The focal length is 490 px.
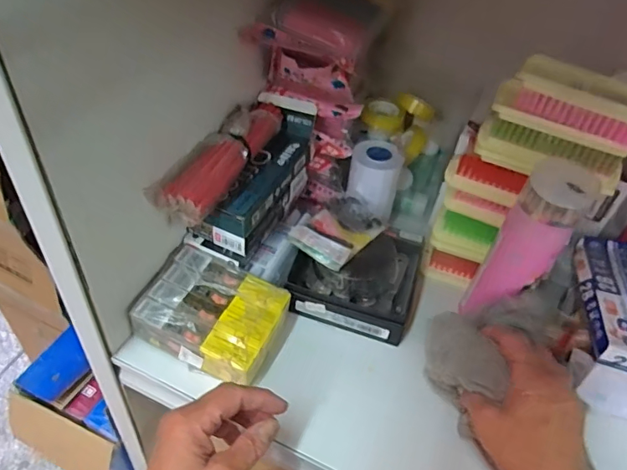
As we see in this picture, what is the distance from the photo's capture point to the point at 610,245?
538 mm

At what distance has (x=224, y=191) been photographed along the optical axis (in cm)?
48.0

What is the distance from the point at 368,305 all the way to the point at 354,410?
108mm

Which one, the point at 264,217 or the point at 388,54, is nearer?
the point at 264,217

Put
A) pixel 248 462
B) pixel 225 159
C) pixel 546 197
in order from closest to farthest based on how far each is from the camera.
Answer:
pixel 248 462, pixel 546 197, pixel 225 159

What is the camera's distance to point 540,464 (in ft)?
1.14

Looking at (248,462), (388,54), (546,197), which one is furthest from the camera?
(388,54)

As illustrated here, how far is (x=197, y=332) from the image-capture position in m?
0.46

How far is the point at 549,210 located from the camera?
435 mm

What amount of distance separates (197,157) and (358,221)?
187 millimetres

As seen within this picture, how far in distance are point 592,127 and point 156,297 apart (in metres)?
0.43

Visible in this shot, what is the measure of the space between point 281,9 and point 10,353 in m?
1.05

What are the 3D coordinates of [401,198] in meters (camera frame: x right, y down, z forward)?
(0.116, -0.048, 0.670)

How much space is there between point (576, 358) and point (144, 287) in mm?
420

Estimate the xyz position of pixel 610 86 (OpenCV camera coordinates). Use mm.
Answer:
(264, -132, 465)

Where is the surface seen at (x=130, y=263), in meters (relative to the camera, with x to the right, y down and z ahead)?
(-0.177, 0.027, 0.466)

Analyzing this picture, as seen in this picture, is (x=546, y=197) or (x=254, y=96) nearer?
(x=546, y=197)

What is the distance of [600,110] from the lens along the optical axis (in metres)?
0.45

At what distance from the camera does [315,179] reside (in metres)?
0.64

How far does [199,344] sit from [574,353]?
351mm

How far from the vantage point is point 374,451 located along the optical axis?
0.45 metres

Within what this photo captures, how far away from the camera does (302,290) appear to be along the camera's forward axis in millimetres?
513

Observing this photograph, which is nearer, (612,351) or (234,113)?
(612,351)
